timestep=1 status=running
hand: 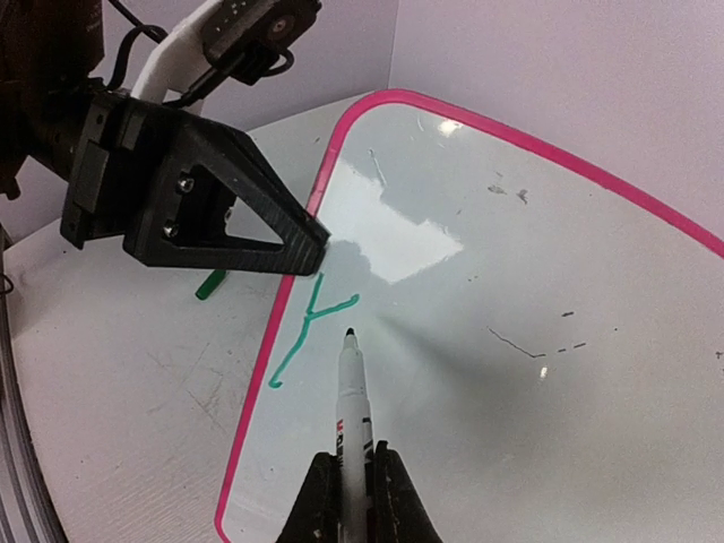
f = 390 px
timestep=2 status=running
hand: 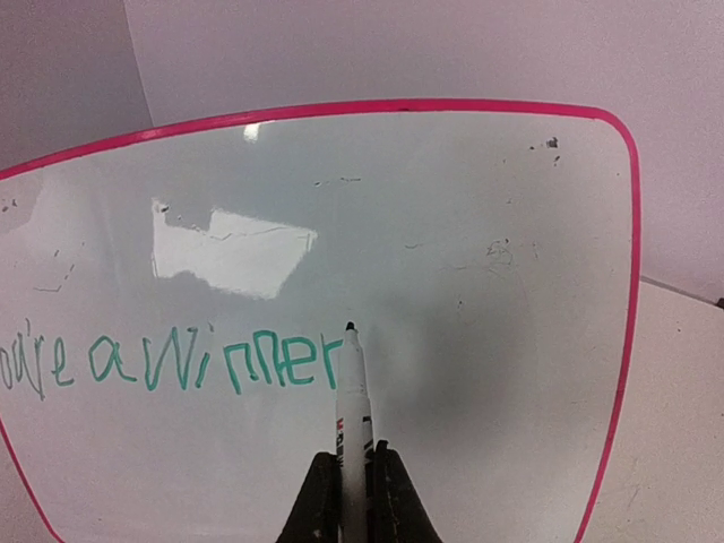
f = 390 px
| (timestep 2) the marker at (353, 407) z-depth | 102 millimetres |
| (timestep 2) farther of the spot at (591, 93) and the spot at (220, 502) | the spot at (591, 93) |
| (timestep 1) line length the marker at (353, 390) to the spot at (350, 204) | 71 millimetres |
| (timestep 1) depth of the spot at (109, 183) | 128 millimetres |
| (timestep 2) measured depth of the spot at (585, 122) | 148 millimetres |
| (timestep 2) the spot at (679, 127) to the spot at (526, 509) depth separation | 147 millimetres |
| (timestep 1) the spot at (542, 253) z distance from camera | 125 millimetres |
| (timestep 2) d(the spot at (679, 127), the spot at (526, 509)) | 450 millimetres |
